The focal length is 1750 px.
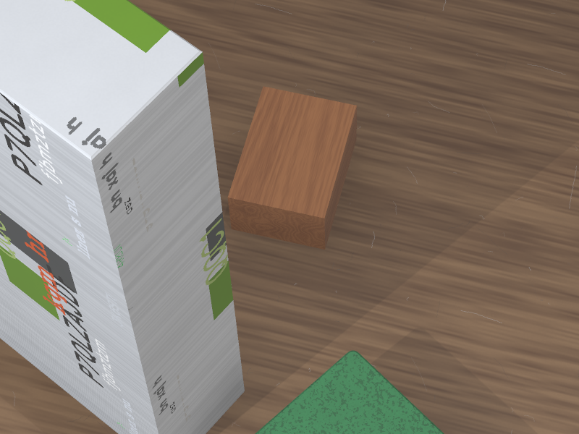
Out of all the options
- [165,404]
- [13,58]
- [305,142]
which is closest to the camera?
[13,58]

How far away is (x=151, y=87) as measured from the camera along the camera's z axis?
59.1 centimetres

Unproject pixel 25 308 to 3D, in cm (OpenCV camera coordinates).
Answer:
(-11.9, 4.1, 79.1)

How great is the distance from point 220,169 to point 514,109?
0.526ft

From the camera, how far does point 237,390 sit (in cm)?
84.6

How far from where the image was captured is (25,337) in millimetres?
833

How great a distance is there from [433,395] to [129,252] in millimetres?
254

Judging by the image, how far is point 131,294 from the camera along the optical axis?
0.67m

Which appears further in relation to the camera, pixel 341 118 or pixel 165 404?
pixel 341 118

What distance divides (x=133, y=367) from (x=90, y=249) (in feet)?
0.32

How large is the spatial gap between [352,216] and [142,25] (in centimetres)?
31.7

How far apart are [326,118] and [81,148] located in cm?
32.5

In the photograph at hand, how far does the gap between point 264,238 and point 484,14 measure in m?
0.18

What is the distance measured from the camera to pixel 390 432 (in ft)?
2.64

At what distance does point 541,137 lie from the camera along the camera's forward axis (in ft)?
3.02

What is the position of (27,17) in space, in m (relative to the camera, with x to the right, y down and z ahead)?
(-0.091, -0.069, 0.607)

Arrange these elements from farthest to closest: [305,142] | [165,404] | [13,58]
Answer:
[305,142]
[165,404]
[13,58]

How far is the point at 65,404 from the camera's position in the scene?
0.86 meters

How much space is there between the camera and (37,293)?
0.76m

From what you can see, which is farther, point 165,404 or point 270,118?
point 270,118

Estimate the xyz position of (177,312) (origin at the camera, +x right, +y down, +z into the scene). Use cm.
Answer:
(-4.6, 3.9, 72.2)

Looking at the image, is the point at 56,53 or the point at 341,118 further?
the point at 341,118

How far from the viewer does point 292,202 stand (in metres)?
0.87
